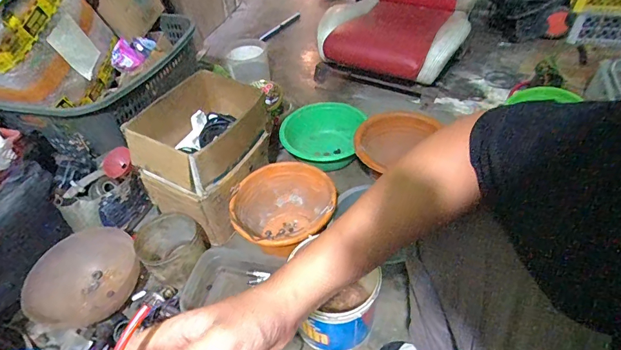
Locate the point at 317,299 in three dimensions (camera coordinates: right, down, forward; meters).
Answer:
(0.006, 0.108, 0.324)

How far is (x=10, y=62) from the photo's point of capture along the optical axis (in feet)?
2.631

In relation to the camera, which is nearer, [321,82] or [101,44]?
[101,44]

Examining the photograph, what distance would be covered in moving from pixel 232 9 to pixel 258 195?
4.169ft

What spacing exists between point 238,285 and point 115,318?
0.287 metres

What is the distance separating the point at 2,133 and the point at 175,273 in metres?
0.533

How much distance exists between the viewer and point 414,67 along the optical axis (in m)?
1.231

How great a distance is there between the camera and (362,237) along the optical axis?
1.125 feet

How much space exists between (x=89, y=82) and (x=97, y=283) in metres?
0.515

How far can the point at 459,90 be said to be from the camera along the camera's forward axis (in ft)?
4.549

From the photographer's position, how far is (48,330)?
86.3 cm

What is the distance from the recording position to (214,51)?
175.2 centimetres

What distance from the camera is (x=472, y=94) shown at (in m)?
1.374

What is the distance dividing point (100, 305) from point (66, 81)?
1.831 ft

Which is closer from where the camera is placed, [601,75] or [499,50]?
[601,75]

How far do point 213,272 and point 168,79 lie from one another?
571 mm

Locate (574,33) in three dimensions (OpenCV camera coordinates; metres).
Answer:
(1.157, -0.619, 1.644)

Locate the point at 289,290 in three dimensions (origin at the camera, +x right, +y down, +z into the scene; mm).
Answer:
(-18, 98, 317)

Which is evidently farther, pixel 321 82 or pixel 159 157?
pixel 321 82

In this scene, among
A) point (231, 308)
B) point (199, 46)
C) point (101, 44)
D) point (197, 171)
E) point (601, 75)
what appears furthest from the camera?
point (199, 46)

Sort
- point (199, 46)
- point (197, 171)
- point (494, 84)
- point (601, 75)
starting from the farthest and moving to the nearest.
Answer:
point (199, 46) → point (494, 84) → point (601, 75) → point (197, 171)

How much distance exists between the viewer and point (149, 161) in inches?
32.36

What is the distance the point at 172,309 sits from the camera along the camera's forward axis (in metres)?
0.830
